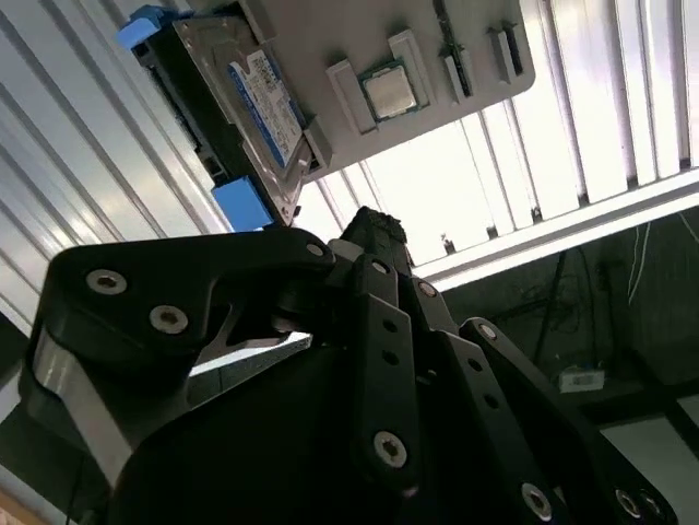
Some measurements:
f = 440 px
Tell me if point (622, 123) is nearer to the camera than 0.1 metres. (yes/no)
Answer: no
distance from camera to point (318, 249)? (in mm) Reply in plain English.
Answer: In this image, the depth of point (318, 249) is roughly 114 millimetres.
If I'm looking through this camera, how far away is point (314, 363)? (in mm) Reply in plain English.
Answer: Looking through the camera, point (314, 363) is about 84 millimetres away.
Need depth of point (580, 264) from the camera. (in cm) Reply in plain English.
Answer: The range from the camera to point (580, 264) is 134.3 centimetres.
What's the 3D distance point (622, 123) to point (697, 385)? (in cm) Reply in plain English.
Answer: As the crow flies, point (622, 123) to point (697, 385) is 170.8 centimetres.
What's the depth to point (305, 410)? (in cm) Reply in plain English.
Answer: Relative to the camera, point (305, 410) sits at a depth of 7.3 centimetres.
